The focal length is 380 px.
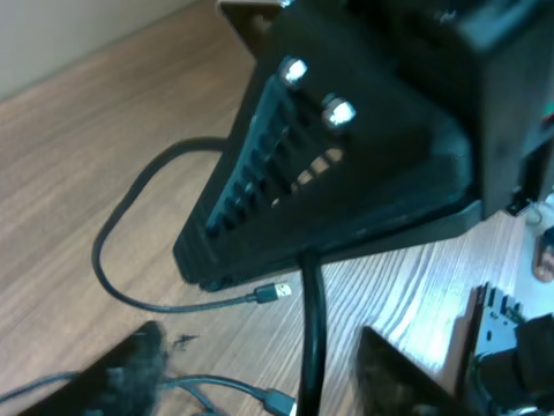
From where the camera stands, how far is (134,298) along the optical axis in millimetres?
427

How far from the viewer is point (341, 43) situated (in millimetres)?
86

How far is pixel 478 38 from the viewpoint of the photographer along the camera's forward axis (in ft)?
0.188

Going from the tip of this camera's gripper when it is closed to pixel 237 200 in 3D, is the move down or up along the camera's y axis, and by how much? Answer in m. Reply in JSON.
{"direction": "up", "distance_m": 0.036}

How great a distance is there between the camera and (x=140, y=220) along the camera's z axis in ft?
1.582

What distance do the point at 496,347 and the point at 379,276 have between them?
17.3 centimetres

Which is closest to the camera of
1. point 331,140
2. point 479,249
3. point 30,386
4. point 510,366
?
point 331,140

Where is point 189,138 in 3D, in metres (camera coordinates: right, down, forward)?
(-0.137, -0.109, 0.582)

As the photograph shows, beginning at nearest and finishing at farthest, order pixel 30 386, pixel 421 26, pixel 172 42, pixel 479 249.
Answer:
pixel 421 26, pixel 30 386, pixel 479 249, pixel 172 42

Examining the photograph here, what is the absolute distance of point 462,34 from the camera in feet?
0.188

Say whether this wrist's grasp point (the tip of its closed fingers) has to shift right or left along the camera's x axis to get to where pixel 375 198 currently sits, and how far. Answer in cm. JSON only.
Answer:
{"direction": "right", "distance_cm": 2.5}

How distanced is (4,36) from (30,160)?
0.166m

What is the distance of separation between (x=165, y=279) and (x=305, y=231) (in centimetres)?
39.5

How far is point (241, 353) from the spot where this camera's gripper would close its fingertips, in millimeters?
361

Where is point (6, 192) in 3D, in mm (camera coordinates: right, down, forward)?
(-338, -19, 451)

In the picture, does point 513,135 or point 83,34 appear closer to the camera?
point 513,135

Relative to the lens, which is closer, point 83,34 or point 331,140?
point 331,140

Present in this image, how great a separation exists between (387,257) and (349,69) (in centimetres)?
51.3

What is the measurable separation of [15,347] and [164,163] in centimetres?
28.9

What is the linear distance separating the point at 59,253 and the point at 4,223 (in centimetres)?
7.7

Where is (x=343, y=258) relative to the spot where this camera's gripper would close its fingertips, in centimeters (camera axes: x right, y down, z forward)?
(2.3, -2.0, 0.9)

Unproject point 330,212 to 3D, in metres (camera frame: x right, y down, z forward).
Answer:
(0.012, 0.001, 0.086)

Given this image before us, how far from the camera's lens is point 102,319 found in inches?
15.96

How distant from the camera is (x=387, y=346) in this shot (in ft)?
0.264

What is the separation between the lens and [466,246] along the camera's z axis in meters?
0.621

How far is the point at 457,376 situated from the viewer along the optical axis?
1.608 feet

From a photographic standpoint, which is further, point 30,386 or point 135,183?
point 135,183
